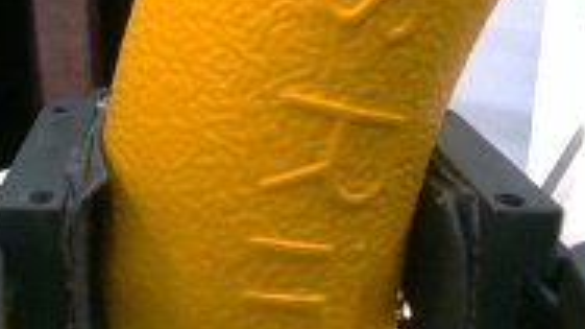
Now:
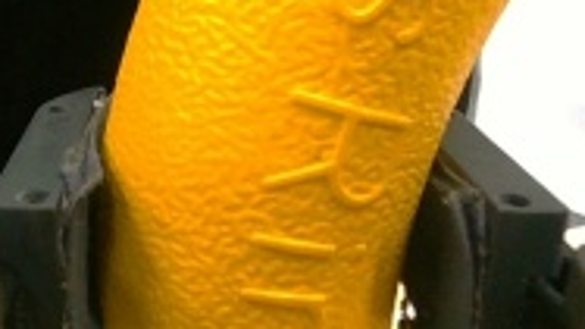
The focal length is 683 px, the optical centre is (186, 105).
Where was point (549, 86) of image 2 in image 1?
hidden
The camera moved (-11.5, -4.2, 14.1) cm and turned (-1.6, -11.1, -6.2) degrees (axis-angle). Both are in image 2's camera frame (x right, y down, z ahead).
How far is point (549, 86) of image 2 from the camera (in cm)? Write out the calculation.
Same point in image 1: hidden, so can't triangulate
Estimated depth ≈ 161.9 cm
